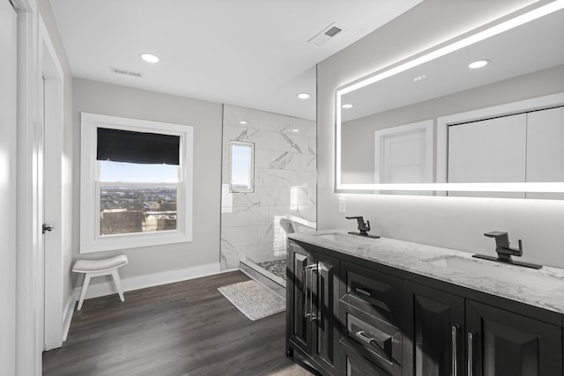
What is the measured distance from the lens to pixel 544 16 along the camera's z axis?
137 cm

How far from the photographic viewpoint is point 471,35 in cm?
161

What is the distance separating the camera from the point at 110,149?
11.2 feet

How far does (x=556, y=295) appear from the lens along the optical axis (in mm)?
991

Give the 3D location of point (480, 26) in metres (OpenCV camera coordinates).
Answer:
(1.10, -0.89, 1.58)

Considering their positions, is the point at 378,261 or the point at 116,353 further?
the point at 116,353

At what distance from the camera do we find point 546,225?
1.36 m

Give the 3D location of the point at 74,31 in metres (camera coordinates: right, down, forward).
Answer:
(-1.64, -1.24, 2.25)

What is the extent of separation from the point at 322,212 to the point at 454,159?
1.25 meters

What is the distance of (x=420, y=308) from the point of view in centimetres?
128

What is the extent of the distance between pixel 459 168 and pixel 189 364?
2.25 metres

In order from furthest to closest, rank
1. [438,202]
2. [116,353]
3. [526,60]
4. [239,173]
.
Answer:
[239,173] > [116,353] > [438,202] > [526,60]

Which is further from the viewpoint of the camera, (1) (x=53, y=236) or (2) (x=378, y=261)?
(1) (x=53, y=236)

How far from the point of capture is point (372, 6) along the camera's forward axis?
74.7 inches

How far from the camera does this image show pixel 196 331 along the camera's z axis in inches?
99.2

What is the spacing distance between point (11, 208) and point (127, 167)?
7.75 ft

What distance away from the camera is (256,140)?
4.43 m

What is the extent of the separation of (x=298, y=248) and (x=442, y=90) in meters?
1.40

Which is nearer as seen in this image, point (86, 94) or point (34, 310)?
point (34, 310)

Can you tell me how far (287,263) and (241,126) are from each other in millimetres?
2684

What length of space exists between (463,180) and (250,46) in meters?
1.94

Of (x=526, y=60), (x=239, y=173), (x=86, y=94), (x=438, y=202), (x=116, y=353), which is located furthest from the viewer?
(x=239, y=173)

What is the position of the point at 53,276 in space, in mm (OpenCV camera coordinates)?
(-1836, 708, 2285)
